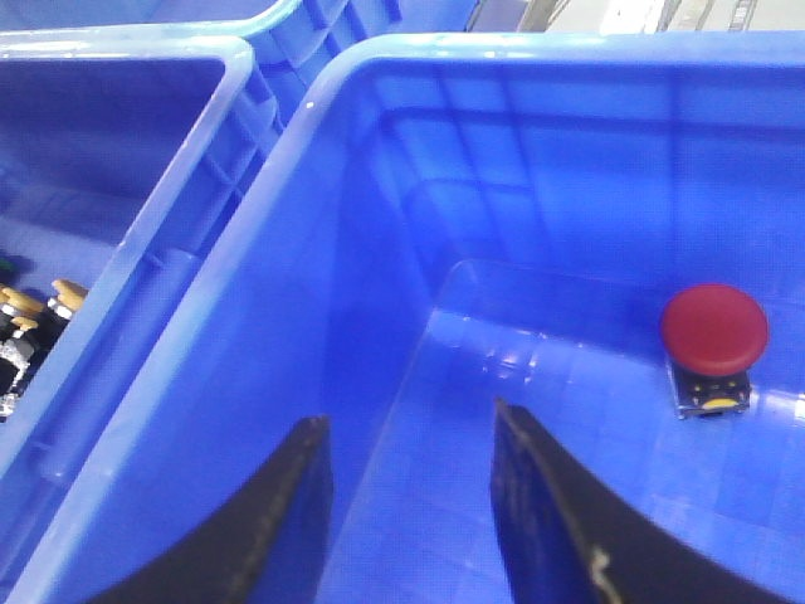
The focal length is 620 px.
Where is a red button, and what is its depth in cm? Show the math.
Location: (713, 327)
Edges: (714, 285), (714, 375)
Size in the image = 375 - 285 = 90 px
True size: about 3.6 cm
Distance = focal length * true size / size in the image = 620 * 3.6 / 90 = 24.8 cm
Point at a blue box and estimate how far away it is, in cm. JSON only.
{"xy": [473, 220], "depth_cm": 34.7}
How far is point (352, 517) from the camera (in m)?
0.330
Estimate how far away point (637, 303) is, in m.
0.337
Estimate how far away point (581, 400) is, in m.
0.324
